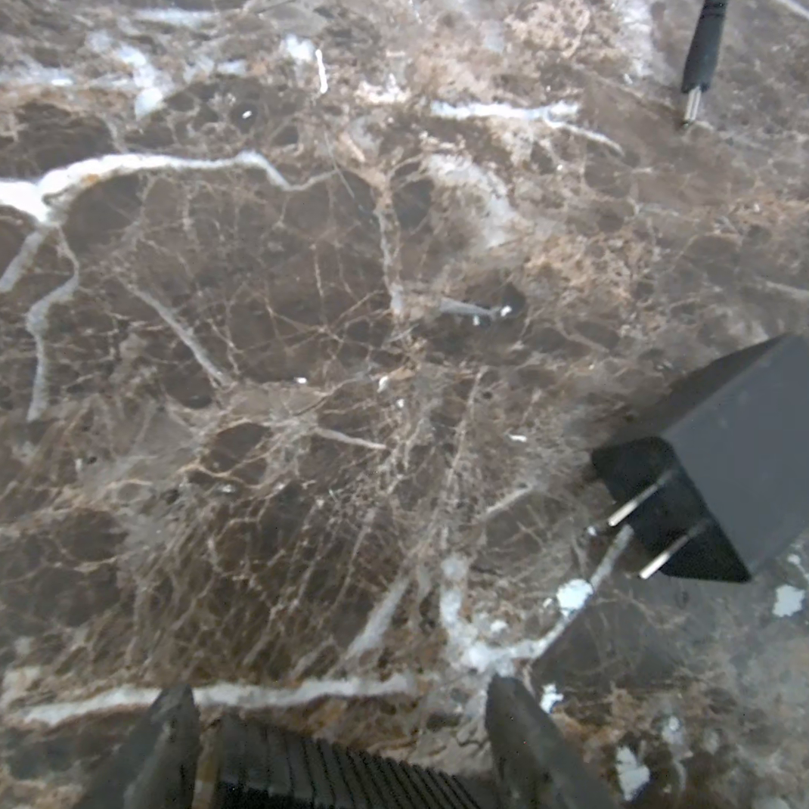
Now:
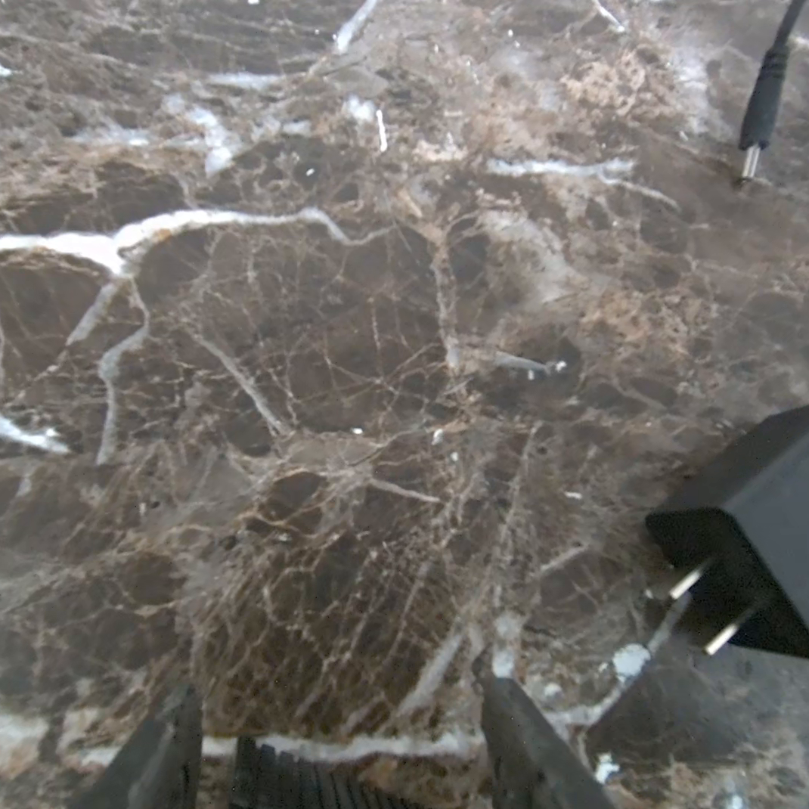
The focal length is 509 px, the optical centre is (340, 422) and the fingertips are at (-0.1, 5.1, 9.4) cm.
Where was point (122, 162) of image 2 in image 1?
[44, 104]
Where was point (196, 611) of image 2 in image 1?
[139, 565]
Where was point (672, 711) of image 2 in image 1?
[613, 641]
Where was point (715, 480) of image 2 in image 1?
[655, 417]
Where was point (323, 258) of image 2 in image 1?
[263, 204]
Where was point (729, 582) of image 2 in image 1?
[667, 514]
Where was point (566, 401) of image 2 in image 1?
[511, 345]
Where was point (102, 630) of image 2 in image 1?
[40, 588]
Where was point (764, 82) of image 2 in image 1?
[704, 23]
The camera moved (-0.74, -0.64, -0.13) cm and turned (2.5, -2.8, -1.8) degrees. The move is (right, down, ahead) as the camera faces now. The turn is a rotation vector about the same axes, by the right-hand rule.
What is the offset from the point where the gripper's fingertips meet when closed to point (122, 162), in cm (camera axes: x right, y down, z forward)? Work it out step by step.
Match in image 1: (44, 104)
Lens distortion: small
Corrected for the turn = (44, 104) rotated by (-2.5, 2.8, 1.8) degrees = (93, 133)
Parallax in x = 93 − 122 = -29 px
Pixels from centre = 93 − 340 = -247 px
Depth = (focal length × move right − pixels from centre × move ahead) ÷ parallax = (509 × (-0.74) − (-247) × (-0.13)) ÷ (-29) = (-376.66 − 32.11) ÷ (-29) = -408.77 ÷ (-29) = 14.1 cm
Right of the camera ≈ -6.0 cm
Down from the camera ≈ -6.7 cm
From the fingertips = (right, down, depth) − fingertips = (-6.0, -6.7, 14.1) − (-0.1, 5.1, 9.4) = (-5.9, -11.8, 4.7) cm
Between the fingers? no
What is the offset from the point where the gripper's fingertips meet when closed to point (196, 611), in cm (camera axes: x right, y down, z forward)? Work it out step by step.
Match in image 1: (139, 565)
Lens distortion: small
Corrected for the turn = (139, 565) rotated by (-2.5, 2.8, 1.8) degrees = (160, 580)
Parallax in x = 160 − 196 = -36 px
Pixels from centre = 160 − 340 = -180 px
Depth = (focal length × move right − pixels from centre × move ahead) ÷ parallax = (509 × (-0.74) − (-180) × (-0.13)) ÷ (-36) = (-376.66 − 23.4) ÷ (-36) = -400.06 ÷ (-36) = 11.1 cm
Right of the camera ≈ -3.1 cm
Down from the camera ≈ 3.8 cm
From the fingertips = (right, down, depth) − fingertips = (-3.1, 3.8, 11.1) − (-0.1, 5.1, 9.4) = (-3.0, -1.3, 1.7) cm
Between the fingers? no
